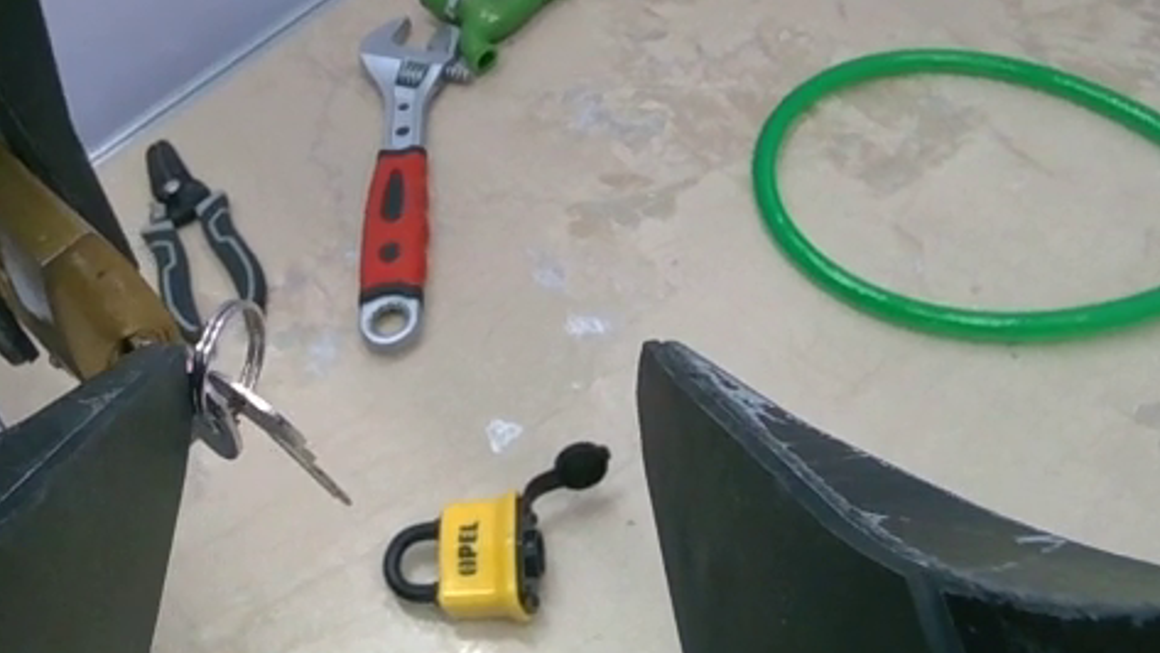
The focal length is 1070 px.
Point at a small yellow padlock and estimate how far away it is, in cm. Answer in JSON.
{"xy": [484, 531], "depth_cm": 43.7}
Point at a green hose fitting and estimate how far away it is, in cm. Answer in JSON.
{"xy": [484, 13], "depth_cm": 67.0}
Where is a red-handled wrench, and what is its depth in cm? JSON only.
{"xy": [405, 69], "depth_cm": 66.6}
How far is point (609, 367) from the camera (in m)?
0.51
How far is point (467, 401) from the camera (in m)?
0.51
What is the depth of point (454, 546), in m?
0.44
